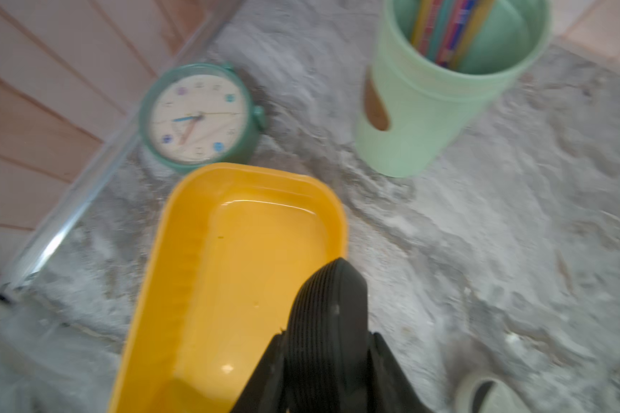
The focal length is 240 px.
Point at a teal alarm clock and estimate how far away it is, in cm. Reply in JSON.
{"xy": [202, 122], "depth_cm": 26.7}
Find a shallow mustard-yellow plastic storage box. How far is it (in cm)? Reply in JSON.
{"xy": [252, 226], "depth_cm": 27.4}
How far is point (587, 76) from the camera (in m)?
0.318
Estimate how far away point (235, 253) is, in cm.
26.8
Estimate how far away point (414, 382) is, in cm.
24.3
